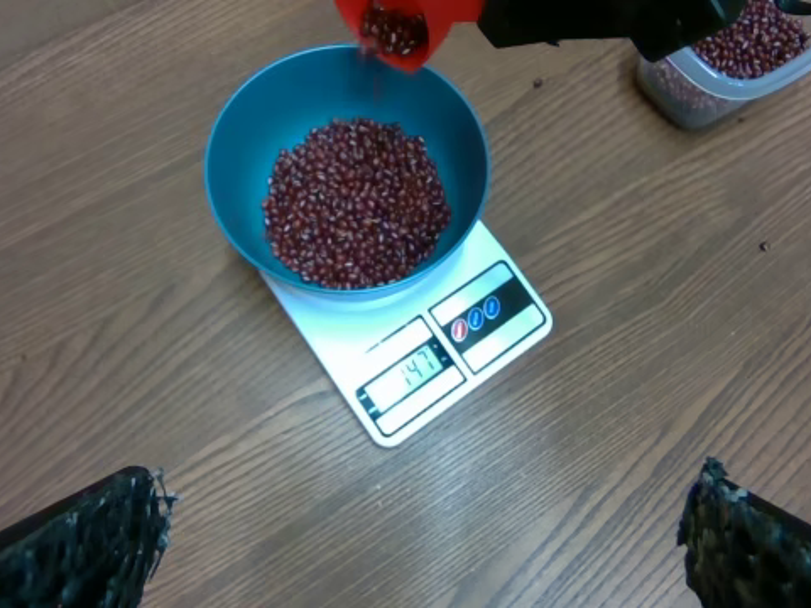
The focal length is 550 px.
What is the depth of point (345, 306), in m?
0.38
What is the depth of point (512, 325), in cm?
38.8
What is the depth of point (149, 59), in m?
0.46
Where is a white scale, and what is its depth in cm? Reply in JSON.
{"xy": [411, 347], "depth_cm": 37.5}
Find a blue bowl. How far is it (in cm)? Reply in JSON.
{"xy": [328, 83], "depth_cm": 36.6}
